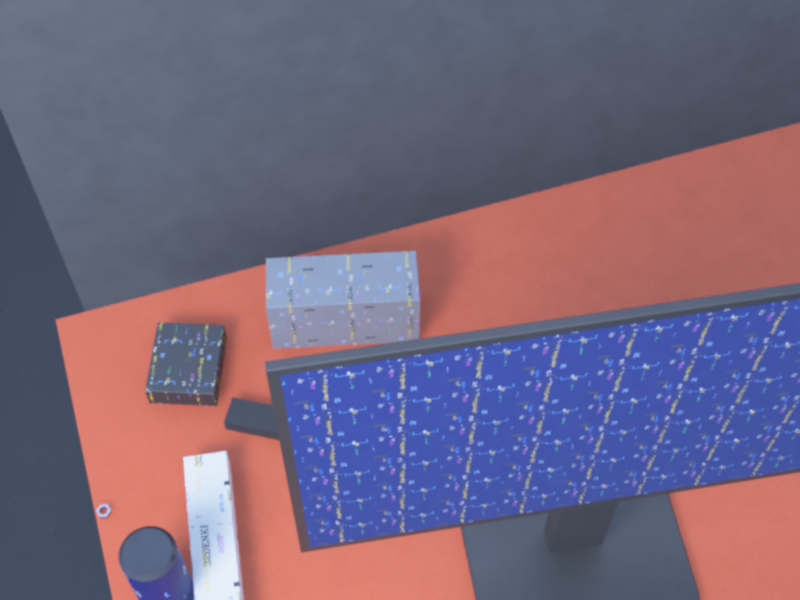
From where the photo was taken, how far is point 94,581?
204.8 centimetres

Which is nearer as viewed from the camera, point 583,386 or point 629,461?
point 583,386

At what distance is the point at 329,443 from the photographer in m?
0.913

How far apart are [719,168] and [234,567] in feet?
2.514

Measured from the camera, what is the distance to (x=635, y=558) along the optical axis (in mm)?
1230

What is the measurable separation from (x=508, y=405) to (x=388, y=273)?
0.434 meters

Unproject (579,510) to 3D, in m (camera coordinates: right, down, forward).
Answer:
(0.168, 0.198, 1.146)

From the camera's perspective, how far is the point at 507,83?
5.866 ft

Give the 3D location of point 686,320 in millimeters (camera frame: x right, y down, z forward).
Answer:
(198, 14, 845)

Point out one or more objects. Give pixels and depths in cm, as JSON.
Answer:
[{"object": "can", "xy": [155, 565], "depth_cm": 109.8}]

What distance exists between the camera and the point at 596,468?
104.1cm

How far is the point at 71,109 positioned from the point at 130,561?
0.684 metres

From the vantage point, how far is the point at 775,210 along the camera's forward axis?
4.836ft

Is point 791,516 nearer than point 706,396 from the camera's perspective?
No

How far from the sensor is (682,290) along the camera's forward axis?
141.3cm

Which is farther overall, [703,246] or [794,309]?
[703,246]

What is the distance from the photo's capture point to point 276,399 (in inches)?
33.17

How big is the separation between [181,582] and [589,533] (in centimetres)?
39.7
